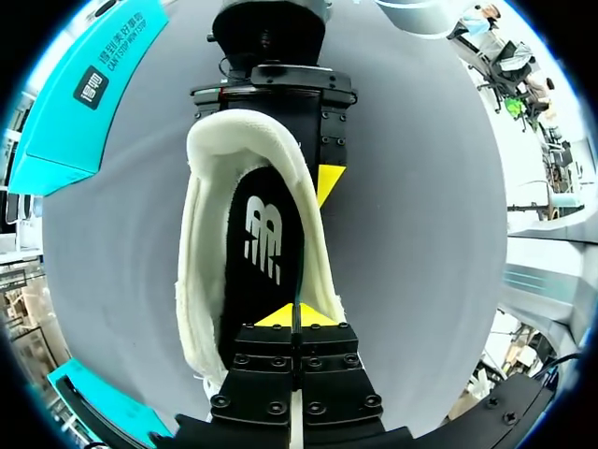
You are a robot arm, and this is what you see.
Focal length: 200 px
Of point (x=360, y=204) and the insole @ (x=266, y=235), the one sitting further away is point (x=360, y=204).
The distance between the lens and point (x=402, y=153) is 18.3 centimetres.
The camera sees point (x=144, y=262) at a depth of 16.4 centimetres.
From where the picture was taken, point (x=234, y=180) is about 11.7 centimetres away.
